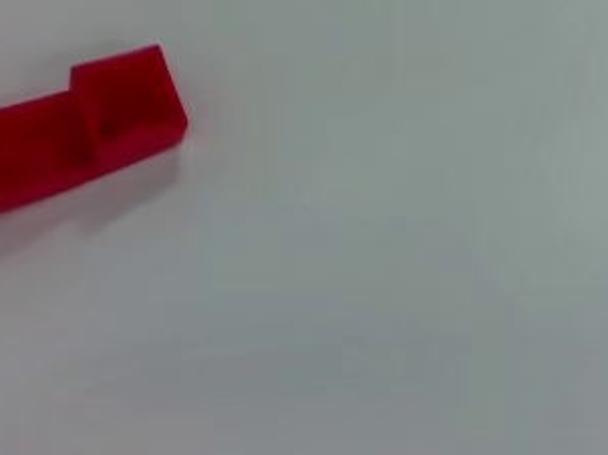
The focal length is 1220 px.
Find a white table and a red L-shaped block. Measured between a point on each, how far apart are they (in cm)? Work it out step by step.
White table: at (464, 71), depth ≈ 21.3 cm
Red L-shaped block: at (29, 141), depth ≈ 20.9 cm
Gap in the image plane ≈ 7.6 cm
Depth gap = 21.3 - 20.9 = 0.4 cm
Total distance = sqrt(gap in the image plane^2 + depth gap^2) = sqrt(7.6^2 + 0.4^2) = 7.6 cm
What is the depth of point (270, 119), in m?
0.214
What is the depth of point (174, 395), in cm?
20.5
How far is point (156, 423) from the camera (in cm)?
20.4
